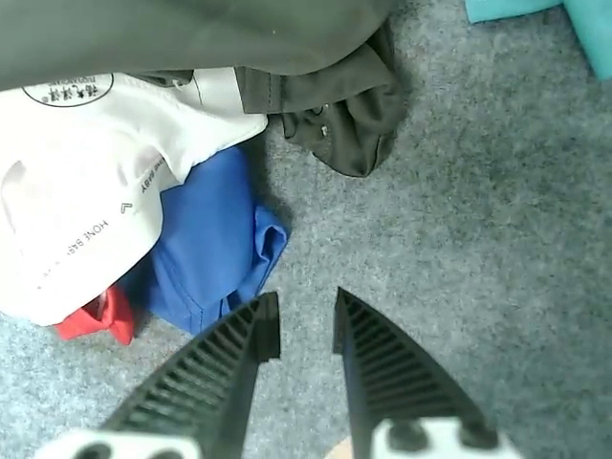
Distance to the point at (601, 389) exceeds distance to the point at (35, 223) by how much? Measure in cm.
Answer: 3 cm
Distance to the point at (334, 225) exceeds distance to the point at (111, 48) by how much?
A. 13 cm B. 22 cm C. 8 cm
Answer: C.
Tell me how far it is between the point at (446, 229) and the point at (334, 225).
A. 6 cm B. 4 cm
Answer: A.
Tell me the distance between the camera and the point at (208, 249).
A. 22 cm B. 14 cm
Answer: A.
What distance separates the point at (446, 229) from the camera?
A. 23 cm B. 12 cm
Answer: A.
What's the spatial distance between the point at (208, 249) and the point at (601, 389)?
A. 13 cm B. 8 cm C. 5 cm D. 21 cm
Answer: D.
